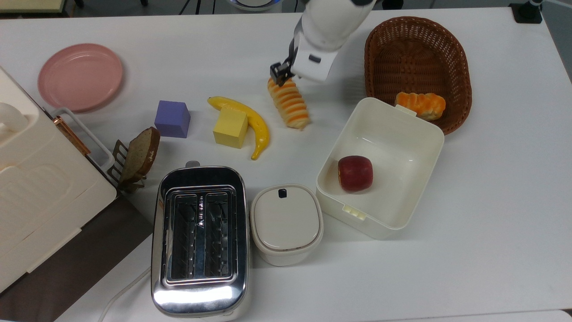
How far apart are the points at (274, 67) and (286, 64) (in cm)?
2.5
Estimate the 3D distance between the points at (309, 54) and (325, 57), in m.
0.027
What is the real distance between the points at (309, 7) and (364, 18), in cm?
9.1
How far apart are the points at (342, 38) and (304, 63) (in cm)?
7.4
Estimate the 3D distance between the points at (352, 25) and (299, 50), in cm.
10.6
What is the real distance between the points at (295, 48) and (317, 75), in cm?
6.2
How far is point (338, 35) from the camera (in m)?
0.634
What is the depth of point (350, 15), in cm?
58.4
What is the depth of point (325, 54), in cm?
68.4
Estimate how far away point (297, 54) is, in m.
0.677
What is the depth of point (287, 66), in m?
0.784
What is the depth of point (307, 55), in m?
0.679
